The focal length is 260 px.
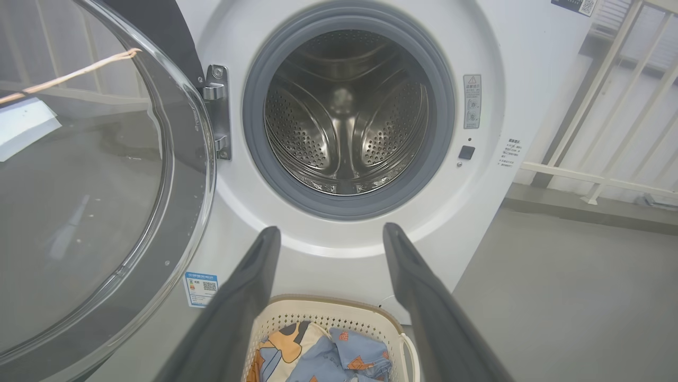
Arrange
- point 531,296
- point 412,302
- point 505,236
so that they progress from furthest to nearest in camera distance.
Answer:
1. point 505,236
2. point 531,296
3. point 412,302

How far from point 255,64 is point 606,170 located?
5.298 feet

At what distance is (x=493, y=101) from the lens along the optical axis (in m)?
0.373

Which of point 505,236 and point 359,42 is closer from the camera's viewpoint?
point 359,42

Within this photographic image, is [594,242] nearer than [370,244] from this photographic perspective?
No

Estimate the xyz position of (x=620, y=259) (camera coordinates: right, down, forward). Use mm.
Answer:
(1115, 298, 970)

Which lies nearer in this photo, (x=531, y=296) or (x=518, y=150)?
(x=518, y=150)

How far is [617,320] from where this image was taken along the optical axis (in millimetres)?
715

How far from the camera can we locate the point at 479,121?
15.44 inches

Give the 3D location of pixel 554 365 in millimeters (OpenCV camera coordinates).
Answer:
(507, 424, 578)

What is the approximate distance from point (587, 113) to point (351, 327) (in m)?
1.388

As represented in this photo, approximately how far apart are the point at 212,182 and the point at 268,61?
179 mm

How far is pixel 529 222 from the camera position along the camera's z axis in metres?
1.143

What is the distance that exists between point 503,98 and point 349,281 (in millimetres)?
416

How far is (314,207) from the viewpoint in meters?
0.464

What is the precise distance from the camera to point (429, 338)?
0.063 meters

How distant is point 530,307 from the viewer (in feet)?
2.379

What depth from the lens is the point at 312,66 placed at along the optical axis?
36.9cm

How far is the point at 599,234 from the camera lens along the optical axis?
1.116 metres

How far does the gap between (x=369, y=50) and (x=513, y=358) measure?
2.375 ft

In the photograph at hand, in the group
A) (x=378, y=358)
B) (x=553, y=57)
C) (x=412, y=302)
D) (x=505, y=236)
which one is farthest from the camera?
(x=505, y=236)

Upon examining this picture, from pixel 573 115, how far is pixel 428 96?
48.95 inches

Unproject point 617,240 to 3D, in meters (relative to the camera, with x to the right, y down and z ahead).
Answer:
(1.231, 0.246, 1.088)
